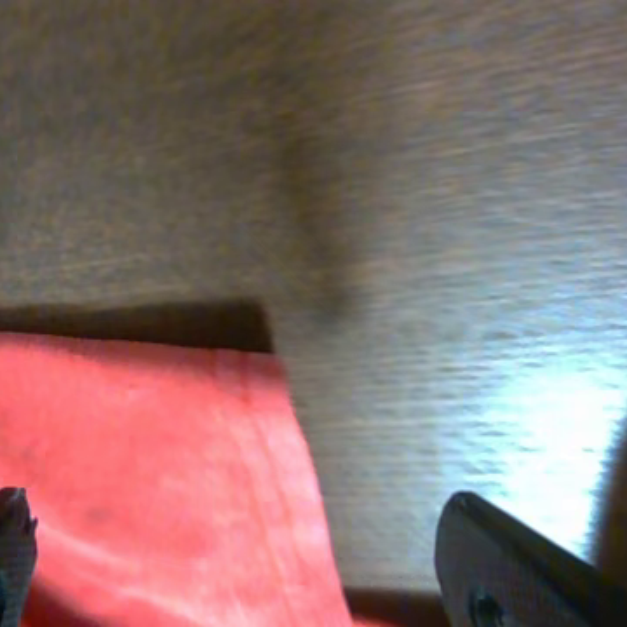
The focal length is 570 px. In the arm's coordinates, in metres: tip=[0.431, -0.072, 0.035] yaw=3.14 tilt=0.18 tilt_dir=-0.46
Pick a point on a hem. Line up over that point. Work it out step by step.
Hem: at (258, 471)
Going straight down, the gripper lands at: (264, 399)
Gap right in the picture: about -0.001 m
Gap up in the picture: about -0.021 m
Picture right, in the arm's axes = (cos(yaw), sin(yaw)) = (cos(3.14), sin(3.14)) = (-1.000, 0.002)
Picture up, in the arm's axes = (-sin(yaw), cos(yaw)) = (-0.002, -1.000)
Move = gap right * picture right + gap up * picture up = -0.001 * (-1.000, 0.002) + (-0.021) * (-0.002, -1.000) = (0.001, 0.021) m
Target = tip + move = (0.431, -0.072) + (0.001, 0.021) = (0.432, -0.051) m
Distance to move = sqrt(0.001^2 + 0.021^2) = 0.021 m
Already lined up (within 0.02 m)? 0.021 >= 0.02, so no
